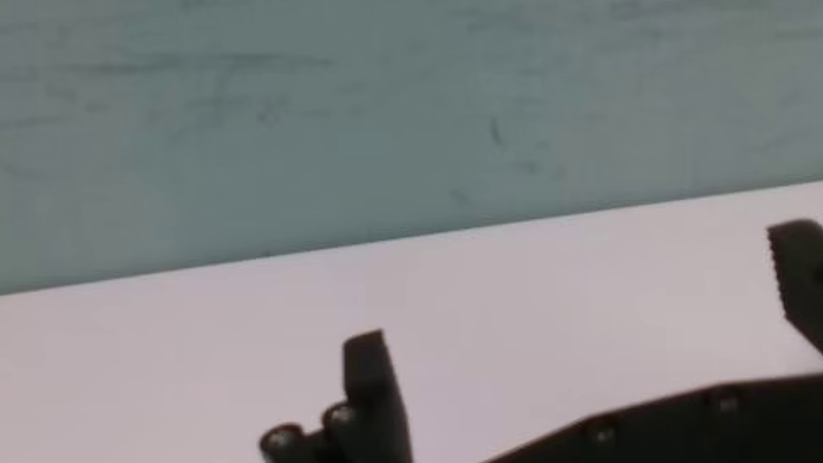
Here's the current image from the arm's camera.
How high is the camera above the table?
~20.4 cm.
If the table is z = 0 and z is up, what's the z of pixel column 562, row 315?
~0.0 cm.
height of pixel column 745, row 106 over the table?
~4.3 cm.
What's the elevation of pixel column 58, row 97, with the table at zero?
~9.0 cm.
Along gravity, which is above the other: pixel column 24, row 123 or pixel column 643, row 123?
Pixel column 24, row 123.
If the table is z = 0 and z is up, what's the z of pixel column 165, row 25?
~11.8 cm.
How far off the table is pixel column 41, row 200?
~4.2 cm.
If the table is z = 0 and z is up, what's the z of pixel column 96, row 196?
~4.1 cm.
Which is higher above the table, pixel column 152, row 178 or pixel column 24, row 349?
Pixel column 152, row 178.
